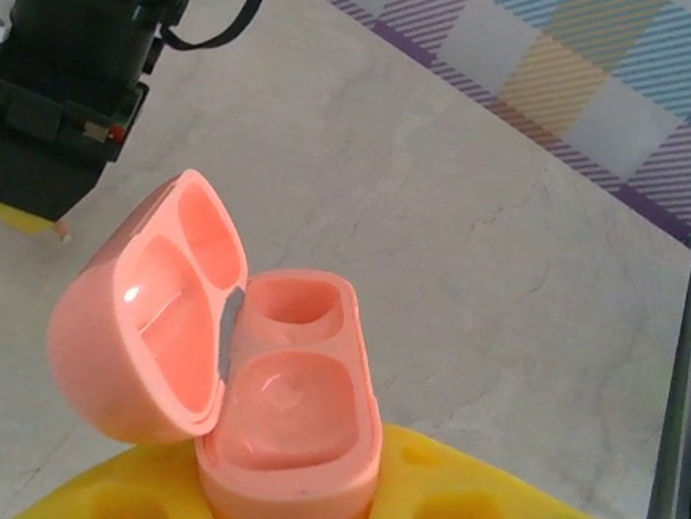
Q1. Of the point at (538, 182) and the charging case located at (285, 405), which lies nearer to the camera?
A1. The nearer one is the charging case located at (285, 405).

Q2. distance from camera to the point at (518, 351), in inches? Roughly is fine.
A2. The camera is 17 inches from the point at (518, 351).

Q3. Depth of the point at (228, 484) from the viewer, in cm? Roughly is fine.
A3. I'd say 6 centimetres.

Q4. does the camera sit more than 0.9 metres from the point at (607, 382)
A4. No.

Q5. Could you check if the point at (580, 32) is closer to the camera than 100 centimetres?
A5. Yes.

